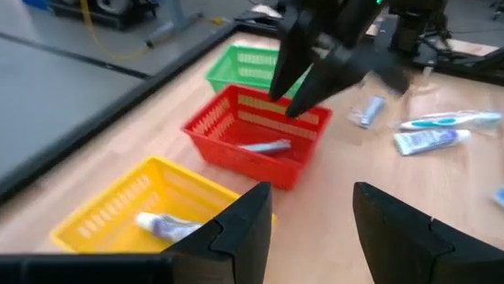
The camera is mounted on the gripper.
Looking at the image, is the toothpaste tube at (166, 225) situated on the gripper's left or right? left
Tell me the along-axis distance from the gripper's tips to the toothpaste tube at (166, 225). ~145 mm
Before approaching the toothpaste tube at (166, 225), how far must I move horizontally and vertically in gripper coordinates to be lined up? 127 mm to the left / 114 mm down
